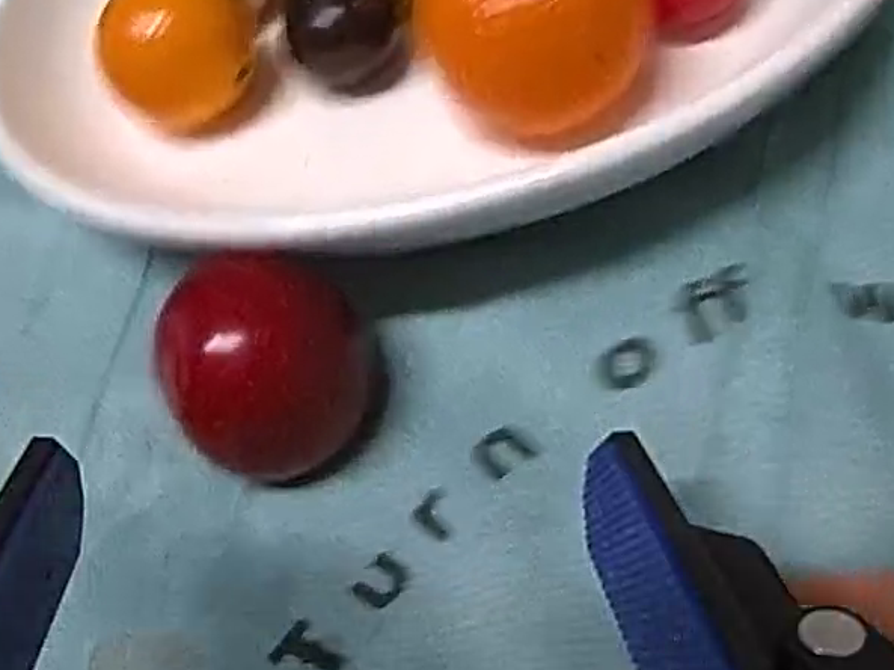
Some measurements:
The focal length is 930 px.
- I'd like to know the width of the small red fruit located at (263, 356). Use inches.
- 1.5 inches
- I want to know how far the orange located at (531, 15) is from the camera. Use inches.
- 6.4 inches
- i need the depth for the white plate
Use inches.
- 7.8 inches
